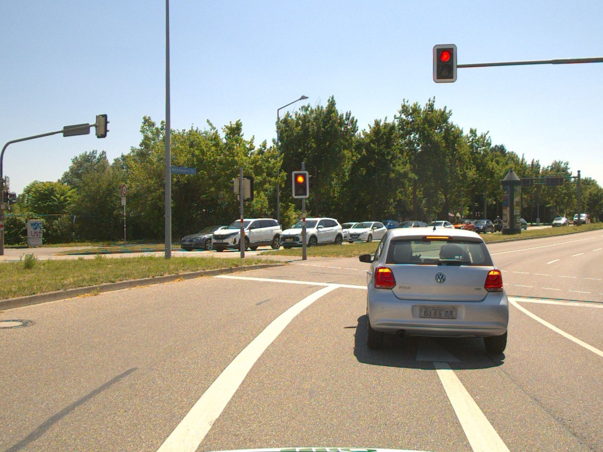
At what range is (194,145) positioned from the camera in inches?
1720

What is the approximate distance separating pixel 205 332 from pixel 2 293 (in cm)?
458

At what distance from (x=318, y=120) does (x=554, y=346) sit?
4110 cm

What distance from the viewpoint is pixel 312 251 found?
27611mm

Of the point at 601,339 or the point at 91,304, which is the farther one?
the point at 91,304

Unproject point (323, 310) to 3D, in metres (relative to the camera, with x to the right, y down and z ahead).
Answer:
(0.39, 1.42, 10.82)

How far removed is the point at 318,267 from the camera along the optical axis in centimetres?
1957

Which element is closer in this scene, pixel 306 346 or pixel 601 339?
pixel 306 346

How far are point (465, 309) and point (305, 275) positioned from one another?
10.7 meters

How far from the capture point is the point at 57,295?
11.4 meters

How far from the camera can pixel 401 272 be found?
7091 millimetres

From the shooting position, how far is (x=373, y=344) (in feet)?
23.9

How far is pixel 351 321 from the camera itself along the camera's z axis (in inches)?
383

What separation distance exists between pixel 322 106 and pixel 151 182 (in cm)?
1493

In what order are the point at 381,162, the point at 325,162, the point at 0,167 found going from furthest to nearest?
the point at 381,162 → the point at 325,162 → the point at 0,167

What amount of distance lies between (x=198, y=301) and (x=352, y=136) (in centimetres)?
3856

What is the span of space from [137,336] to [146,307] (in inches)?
110

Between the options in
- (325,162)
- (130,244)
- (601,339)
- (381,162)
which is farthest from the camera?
(381,162)

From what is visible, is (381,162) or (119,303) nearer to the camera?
(119,303)

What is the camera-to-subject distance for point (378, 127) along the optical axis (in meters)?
56.8

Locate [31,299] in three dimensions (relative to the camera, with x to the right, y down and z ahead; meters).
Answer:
(-4.81, 1.24, 10.79)

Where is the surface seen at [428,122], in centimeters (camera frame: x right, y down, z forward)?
(1311, -1020, 6277)

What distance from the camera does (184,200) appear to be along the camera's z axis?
45668 mm
